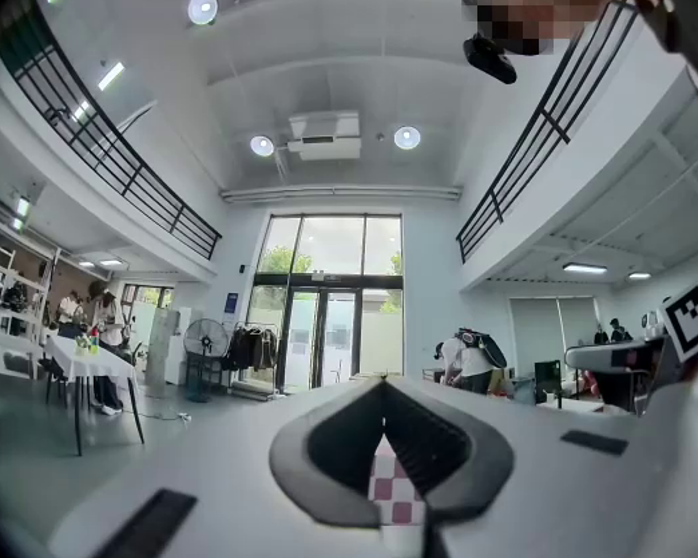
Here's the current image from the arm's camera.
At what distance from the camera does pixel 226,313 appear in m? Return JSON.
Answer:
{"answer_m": 4.29}
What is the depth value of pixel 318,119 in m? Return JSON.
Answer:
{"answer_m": 3.42}
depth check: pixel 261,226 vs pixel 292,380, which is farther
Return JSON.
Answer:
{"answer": "pixel 261,226"}
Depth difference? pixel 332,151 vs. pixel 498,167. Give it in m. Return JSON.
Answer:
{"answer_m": 1.46}
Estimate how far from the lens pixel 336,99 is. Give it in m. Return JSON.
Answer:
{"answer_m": 3.54}
